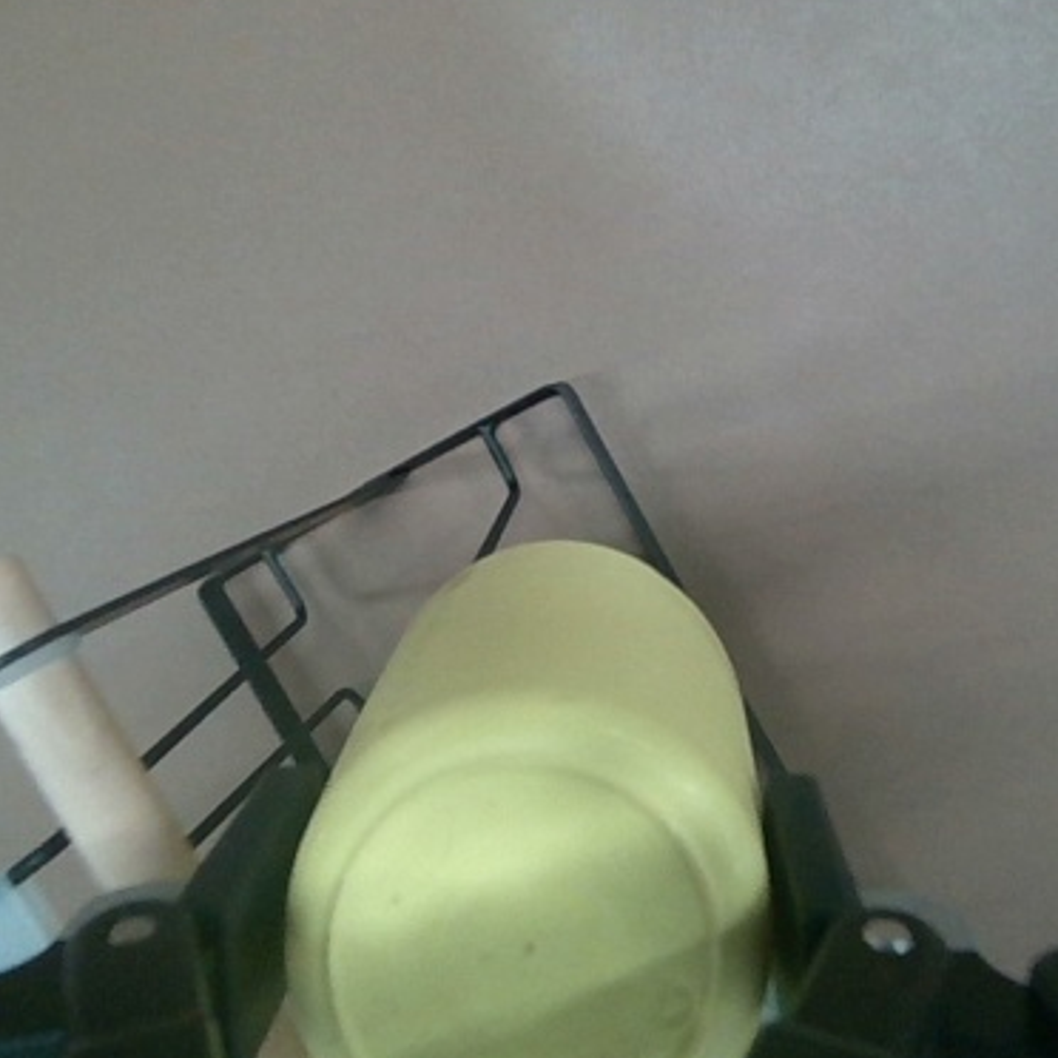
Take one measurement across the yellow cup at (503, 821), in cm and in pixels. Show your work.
Actual size ≈ 5.3 cm
Opposite edges: (311, 821), (757, 821)
Size in the image = 757 − 311 = 446 px
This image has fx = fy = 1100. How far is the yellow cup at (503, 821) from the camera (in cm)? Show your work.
Distance = focal length × actual size ÷ size in the image = 1100 × 5.3 ÷ 446 = 13.1 cm
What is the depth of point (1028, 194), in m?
0.304
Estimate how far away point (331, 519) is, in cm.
33.9
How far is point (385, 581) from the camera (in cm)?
33.9
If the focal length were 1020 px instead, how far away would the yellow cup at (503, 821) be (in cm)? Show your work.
Distance = focal length × actual size ÷ size in the image = 1020 × 5.3 ÷ 446 = 12.1 cm
